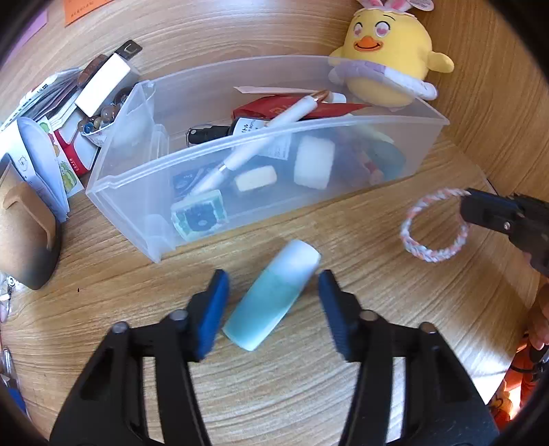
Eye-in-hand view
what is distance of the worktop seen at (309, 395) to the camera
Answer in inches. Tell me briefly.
The worktop seen at (309, 395) is at a depth of 3.4 inches.

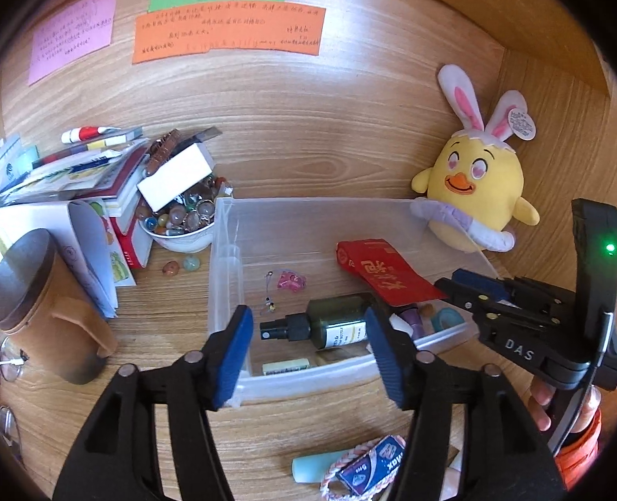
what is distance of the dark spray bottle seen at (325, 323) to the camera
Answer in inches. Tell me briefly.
The dark spray bottle seen at (325, 323) is at a depth of 6.7 inches.

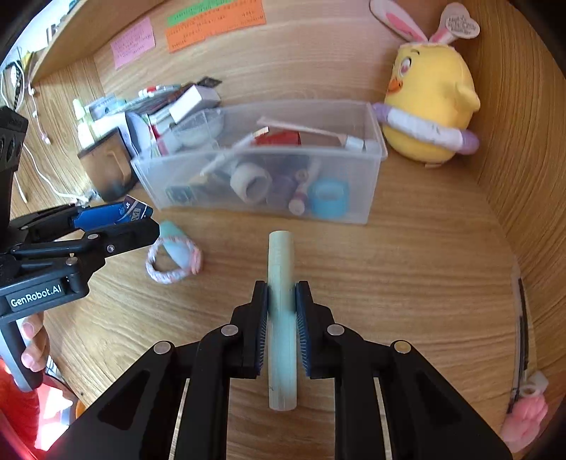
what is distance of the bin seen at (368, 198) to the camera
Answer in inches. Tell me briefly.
The bin seen at (368, 198) is at a depth of 6.6 inches.

